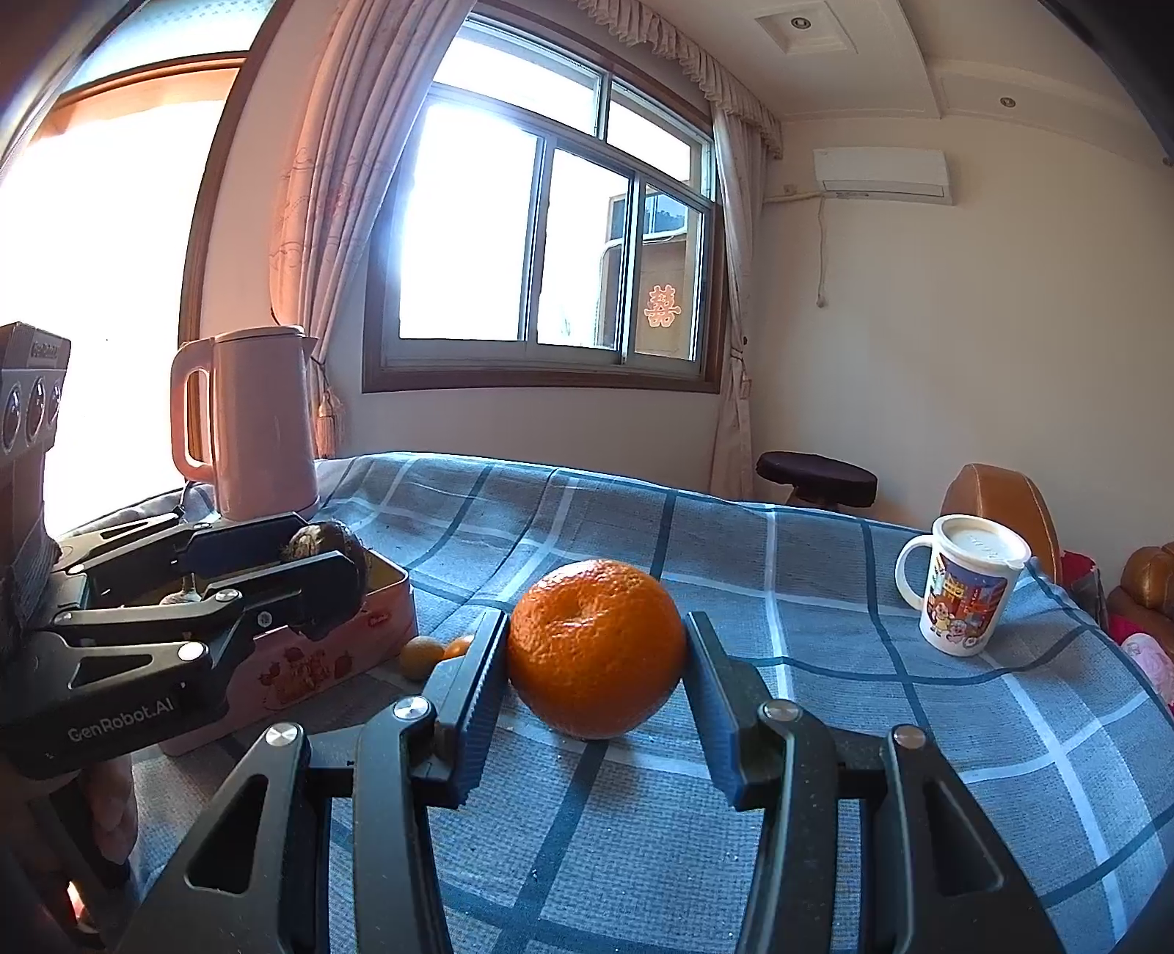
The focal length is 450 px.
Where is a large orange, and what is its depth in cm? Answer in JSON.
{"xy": [596, 634], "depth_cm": 9.8}
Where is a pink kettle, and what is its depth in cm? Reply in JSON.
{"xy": [258, 468], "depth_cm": 40.4}
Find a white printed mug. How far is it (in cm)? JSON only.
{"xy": [976, 561], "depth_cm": 24.6}
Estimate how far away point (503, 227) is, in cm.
136.4
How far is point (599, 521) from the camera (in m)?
0.446
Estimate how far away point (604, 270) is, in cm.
176.3
